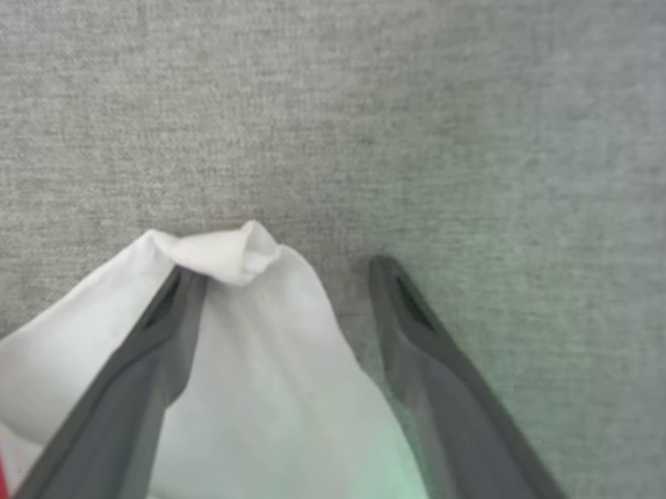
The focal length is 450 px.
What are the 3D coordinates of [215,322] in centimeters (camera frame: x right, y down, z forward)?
(-2.6, 1.6, 9.6)

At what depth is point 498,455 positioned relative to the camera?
65 millimetres

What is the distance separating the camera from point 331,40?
3.42 inches

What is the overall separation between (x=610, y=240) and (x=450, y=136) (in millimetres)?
40

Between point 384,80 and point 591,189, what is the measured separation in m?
0.048

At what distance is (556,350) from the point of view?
102 millimetres

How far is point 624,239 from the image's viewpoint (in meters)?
0.098

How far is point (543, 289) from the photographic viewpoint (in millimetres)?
99

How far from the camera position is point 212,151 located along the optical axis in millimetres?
89

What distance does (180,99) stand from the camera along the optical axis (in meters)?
0.087

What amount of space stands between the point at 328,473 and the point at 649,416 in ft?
0.242

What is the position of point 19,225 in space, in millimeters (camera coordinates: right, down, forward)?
(-69, -5, 89)

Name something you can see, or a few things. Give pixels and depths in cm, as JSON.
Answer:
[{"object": "garment", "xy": [246, 429], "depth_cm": 9.9}]

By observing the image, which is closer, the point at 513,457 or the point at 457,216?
the point at 513,457

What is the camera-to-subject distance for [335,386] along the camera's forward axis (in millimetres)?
99

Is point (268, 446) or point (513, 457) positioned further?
point (268, 446)

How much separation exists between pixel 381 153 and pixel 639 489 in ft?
0.330
